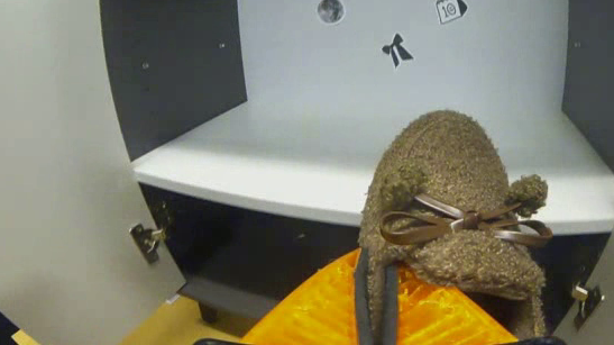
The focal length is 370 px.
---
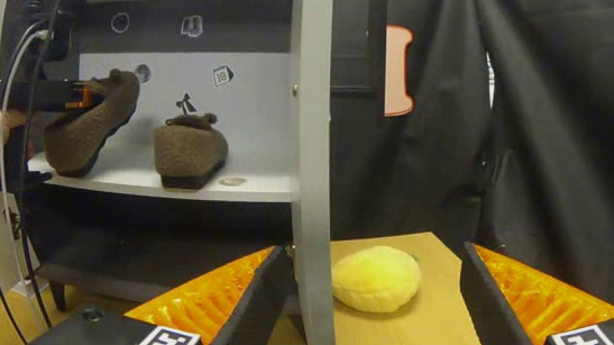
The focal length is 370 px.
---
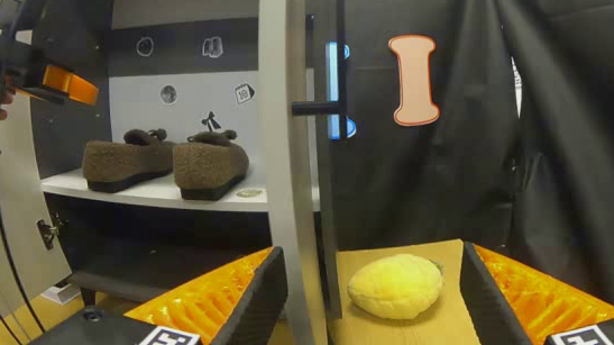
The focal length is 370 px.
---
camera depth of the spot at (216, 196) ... 49.1 cm.
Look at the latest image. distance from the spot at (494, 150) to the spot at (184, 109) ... 90.3 cm.
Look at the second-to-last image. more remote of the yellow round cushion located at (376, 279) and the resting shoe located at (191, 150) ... The yellow round cushion.
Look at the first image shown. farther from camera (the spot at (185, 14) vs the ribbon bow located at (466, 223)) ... The spot at (185, 14).
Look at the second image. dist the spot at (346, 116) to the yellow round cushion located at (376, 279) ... 54.7 cm.
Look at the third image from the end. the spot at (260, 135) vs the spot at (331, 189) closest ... The spot at (331, 189).
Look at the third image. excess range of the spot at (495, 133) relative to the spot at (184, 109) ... 26.4 cm.
